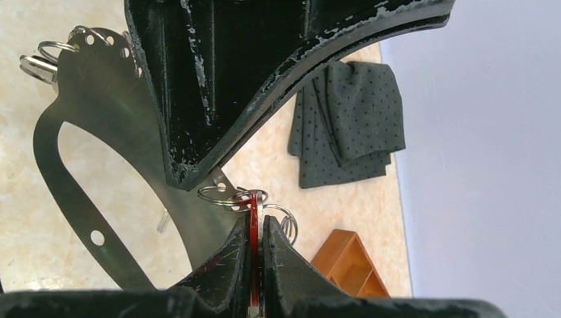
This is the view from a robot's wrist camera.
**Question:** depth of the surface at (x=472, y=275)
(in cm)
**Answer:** 73.8 cm

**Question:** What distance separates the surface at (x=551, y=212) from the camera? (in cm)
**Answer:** 61.7 cm

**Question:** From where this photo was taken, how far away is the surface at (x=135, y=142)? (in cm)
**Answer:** 15.6 cm

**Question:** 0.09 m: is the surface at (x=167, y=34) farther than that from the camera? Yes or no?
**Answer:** Yes

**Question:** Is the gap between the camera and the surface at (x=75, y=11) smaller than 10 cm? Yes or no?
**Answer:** No

